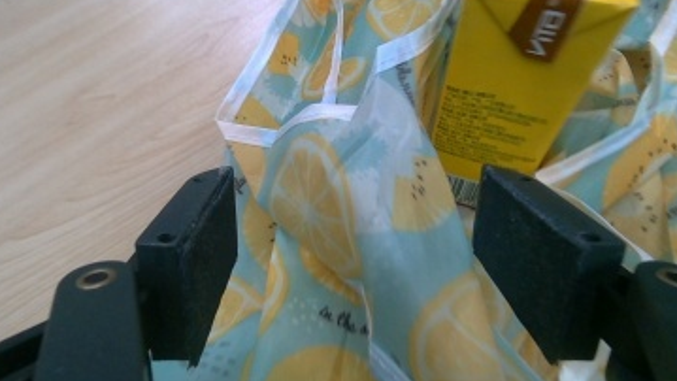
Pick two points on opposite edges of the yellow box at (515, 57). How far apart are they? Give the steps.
True size ≈ 3.9 cm
Edge pixels: (455, 42), (588, 76)
Size in the image = √((588 − 455)² + (76 − 42)²) = 137 px
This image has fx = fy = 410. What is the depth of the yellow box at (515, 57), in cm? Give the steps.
Depth = focal length × true size ÷ size in the image = 410 × 3.9 ÷ 137 = 11.7 cm
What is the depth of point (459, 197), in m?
0.177
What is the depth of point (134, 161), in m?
0.225
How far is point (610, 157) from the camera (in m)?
0.149
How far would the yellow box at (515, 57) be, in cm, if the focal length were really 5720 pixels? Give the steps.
Depth = focal length × true size ÷ size in the image = 5720 × 3.9 ÷ 137 = 162.8 cm
